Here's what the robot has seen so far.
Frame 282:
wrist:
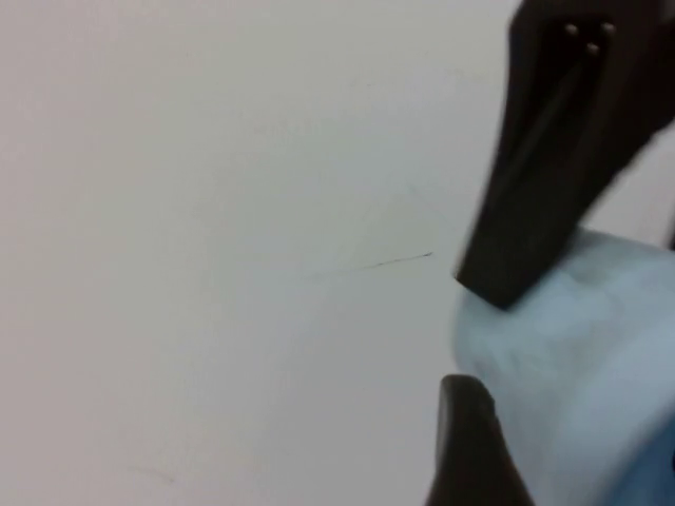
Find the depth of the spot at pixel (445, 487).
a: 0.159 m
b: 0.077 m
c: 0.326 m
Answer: b
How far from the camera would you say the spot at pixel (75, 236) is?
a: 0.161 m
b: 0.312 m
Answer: b
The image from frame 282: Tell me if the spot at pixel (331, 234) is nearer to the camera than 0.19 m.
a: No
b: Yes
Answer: a
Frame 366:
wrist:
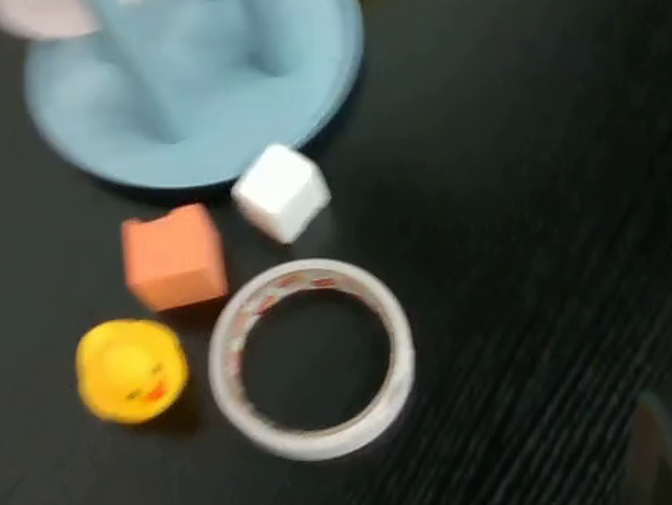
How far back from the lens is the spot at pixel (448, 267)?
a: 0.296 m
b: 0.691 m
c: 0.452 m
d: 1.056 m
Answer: c
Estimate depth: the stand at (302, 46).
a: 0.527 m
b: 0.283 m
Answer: a
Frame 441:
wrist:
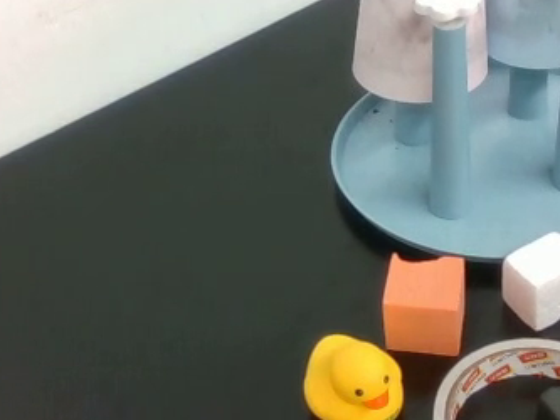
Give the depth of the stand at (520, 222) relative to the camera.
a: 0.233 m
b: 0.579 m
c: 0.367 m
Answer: b
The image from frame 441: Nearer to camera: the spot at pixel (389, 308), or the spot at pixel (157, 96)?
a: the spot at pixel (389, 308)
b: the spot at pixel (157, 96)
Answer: a
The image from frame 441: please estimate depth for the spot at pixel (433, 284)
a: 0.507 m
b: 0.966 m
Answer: a
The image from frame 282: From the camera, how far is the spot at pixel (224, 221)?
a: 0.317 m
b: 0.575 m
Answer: a
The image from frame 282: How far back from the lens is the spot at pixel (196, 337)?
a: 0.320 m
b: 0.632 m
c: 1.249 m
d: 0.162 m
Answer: a
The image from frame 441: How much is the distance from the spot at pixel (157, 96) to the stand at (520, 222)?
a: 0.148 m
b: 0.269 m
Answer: b
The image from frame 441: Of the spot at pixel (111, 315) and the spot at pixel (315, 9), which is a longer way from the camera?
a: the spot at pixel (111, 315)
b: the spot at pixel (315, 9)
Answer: b
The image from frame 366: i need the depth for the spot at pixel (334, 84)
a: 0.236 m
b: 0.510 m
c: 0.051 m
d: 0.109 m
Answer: b
